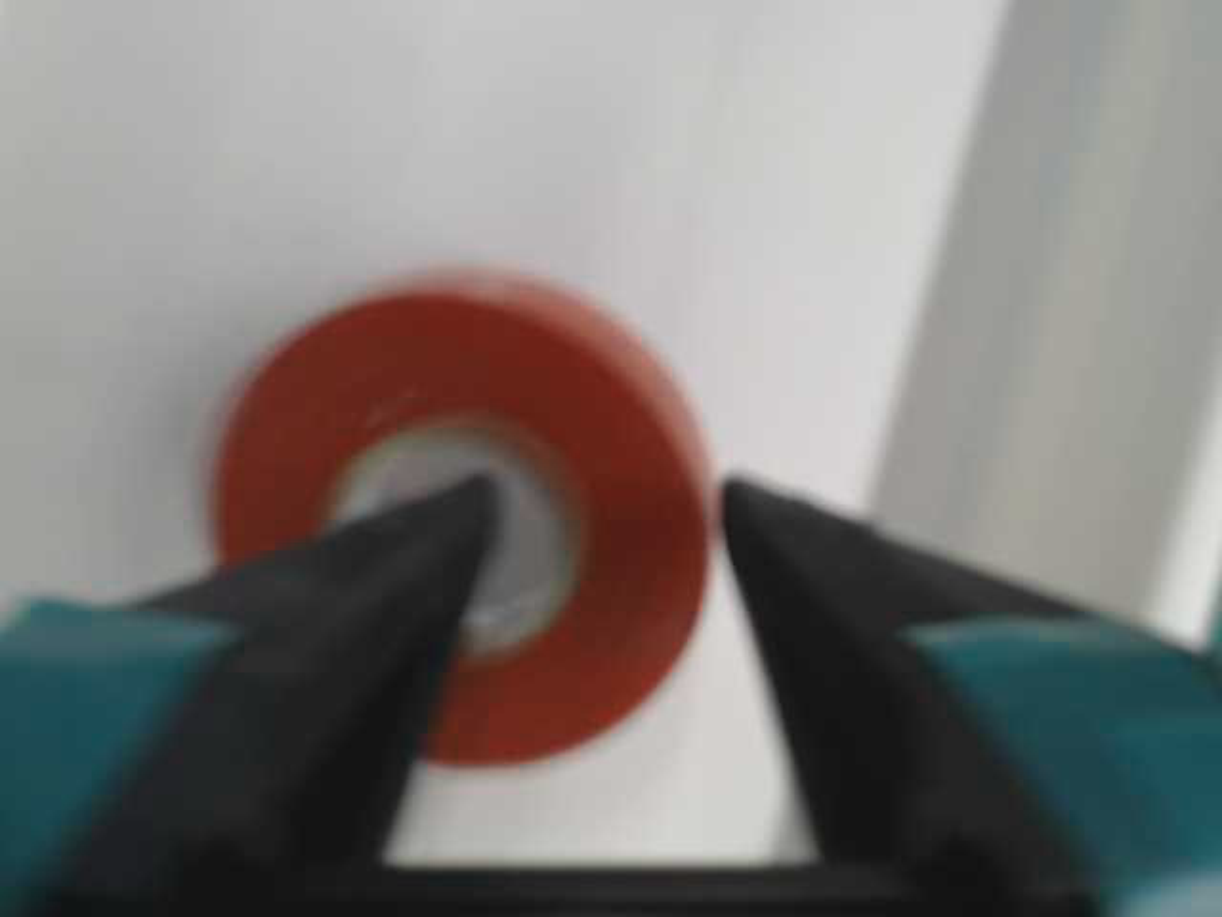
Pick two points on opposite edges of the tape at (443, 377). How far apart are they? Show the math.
Real size ≈ 7.3 cm
Edge pixels: (302, 331), (666, 672)
Size in pixels = √((666 - 302)² + (672 - 331)²) = 499 px
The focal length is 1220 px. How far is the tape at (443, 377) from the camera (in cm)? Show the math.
Distance = focal length · real size / size in pixels = 1220 · 7.3 / 499 = 17.8 cm
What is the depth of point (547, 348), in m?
0.174
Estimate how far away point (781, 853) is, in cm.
20.6
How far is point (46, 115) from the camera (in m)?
0.196
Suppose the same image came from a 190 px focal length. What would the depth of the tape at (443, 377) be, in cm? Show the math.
Distance = focal length · real size / size in pixels = 190 · 7.3 / 499 = 2.8 cm
